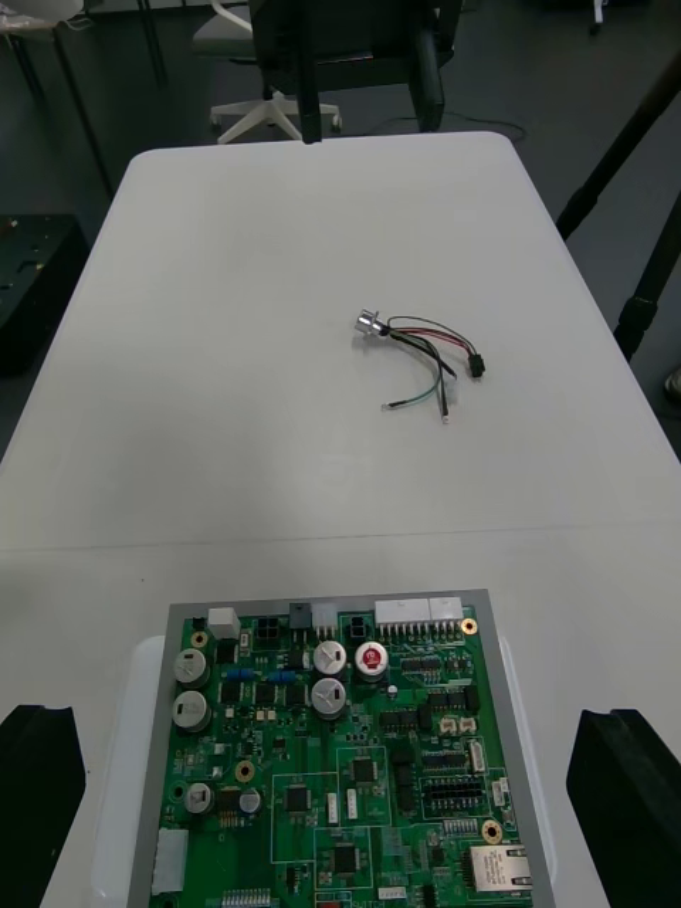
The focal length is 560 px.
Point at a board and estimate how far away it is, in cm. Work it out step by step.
Position in the image: (414, 781)
Endpoints: (168, 755), (502, 755)
Apparent span = 502 - 168 = 334 px
True span ≈ 17.2 cm
Depth = focal length * true span / apparent span = 560 * 17.2 / 334 = 28.8 cm
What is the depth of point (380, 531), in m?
0.534
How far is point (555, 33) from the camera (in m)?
3.637
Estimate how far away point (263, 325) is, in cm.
73.7
